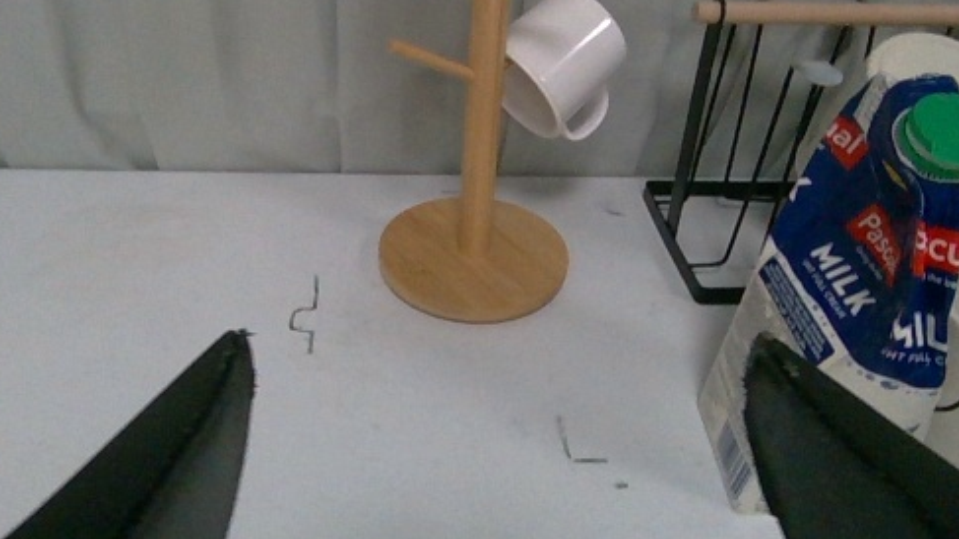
Taken left-right from the claw, the milk seen at column 853, row 282 is located 17.9 cm to the right.
